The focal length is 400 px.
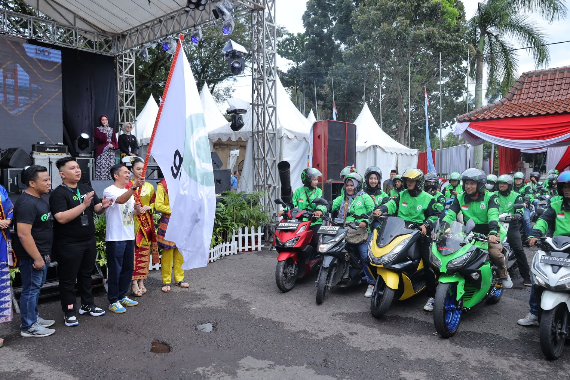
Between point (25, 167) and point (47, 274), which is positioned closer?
point (47, 274)

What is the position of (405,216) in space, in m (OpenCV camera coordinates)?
(1.65, 0.37, 5.50)

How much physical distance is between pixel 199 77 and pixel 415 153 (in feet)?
52.4

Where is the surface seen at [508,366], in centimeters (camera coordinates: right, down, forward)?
(202, 159, 366)

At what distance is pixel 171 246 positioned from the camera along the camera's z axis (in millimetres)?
5778

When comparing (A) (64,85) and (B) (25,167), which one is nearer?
(B) (25,167)

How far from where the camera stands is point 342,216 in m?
6.20

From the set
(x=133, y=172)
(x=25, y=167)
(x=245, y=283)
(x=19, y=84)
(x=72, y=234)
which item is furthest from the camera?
(x=19, y=84)

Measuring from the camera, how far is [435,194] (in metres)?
7.65

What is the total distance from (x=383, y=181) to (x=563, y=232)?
12.5 meters

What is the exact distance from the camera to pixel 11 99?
11.0m

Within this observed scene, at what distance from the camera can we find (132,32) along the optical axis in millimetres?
12731

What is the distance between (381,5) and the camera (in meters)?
23.5

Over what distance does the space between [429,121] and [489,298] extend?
2756 cm

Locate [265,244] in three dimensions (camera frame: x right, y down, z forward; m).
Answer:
(-0.46, 1.27, 9.49)

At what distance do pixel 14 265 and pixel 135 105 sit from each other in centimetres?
1022

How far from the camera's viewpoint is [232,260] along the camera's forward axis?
8.01 m

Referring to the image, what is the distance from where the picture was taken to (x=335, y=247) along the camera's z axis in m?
5.35

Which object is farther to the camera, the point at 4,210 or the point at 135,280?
the point at 135,280

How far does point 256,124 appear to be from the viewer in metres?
10.7

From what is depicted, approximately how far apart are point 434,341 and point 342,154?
9.07 metres

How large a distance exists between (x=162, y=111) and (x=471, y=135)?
9.75 meters

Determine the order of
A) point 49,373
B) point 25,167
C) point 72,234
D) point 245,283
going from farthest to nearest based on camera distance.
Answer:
1. point 25,167
2. point 245,283
3. point 72,234
4. point 49,373
